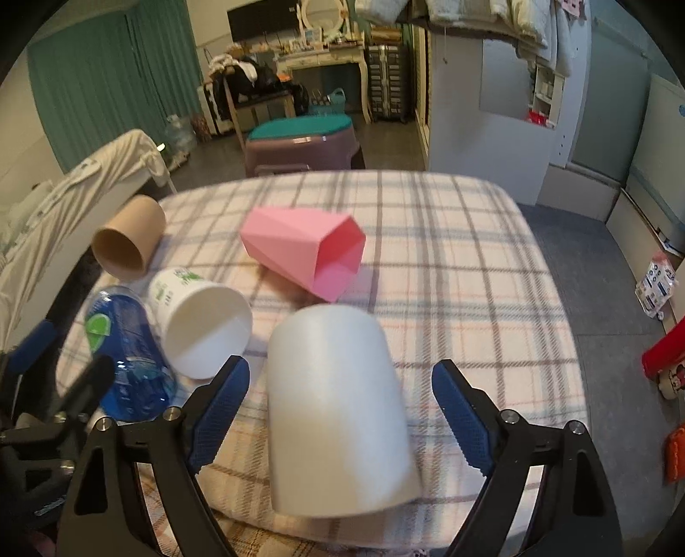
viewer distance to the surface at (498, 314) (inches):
7.4
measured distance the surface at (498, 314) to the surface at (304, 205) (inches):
9.6
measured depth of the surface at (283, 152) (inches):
25.5
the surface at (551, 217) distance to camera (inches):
40.9
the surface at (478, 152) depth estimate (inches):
38.9
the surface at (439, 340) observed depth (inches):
7.2
